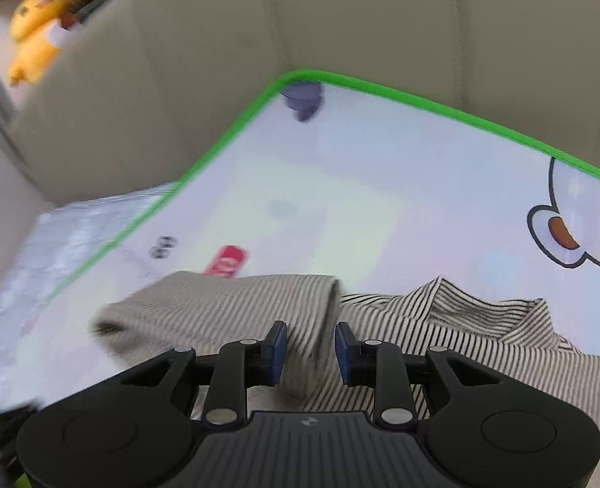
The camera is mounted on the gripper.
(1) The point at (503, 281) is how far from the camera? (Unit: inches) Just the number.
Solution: 7.7
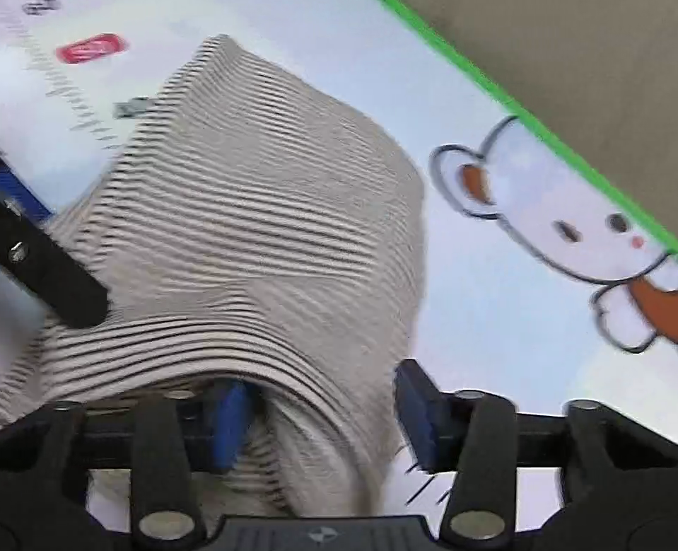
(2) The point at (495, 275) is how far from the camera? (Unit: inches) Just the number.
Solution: 14.6
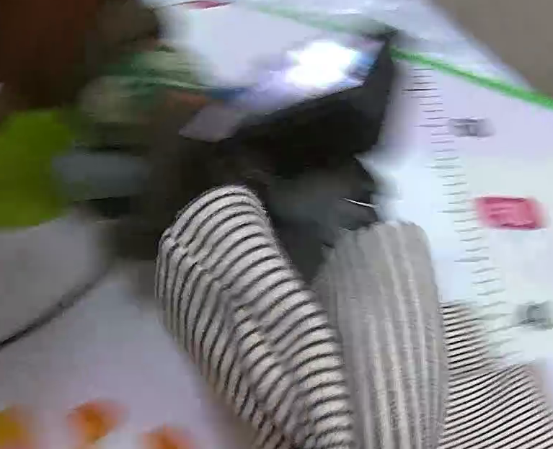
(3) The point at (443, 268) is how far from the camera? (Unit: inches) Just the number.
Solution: 14.9
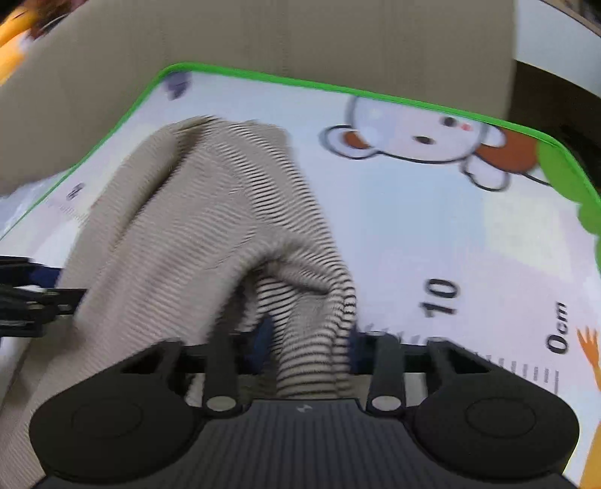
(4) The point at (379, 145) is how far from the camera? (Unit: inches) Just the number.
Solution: 11.5
